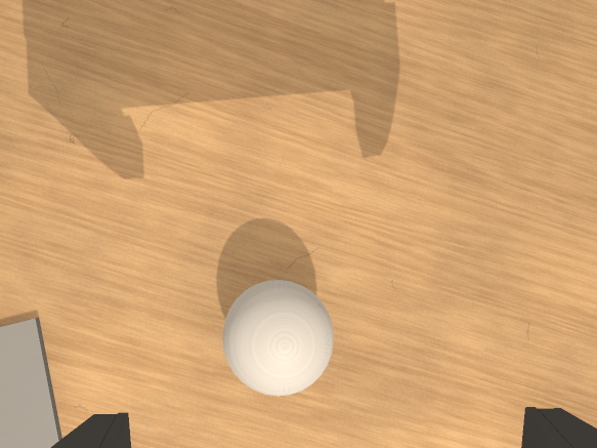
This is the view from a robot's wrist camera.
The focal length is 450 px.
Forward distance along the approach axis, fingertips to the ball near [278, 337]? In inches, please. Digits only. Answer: 1.9
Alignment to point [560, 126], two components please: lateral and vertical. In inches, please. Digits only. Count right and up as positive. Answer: 4.7, 2.4
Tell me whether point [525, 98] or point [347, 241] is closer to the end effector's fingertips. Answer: point [347, 241]
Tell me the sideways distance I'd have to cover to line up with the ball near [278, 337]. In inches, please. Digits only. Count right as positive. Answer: -0.4
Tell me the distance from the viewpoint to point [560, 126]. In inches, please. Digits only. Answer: 8.0
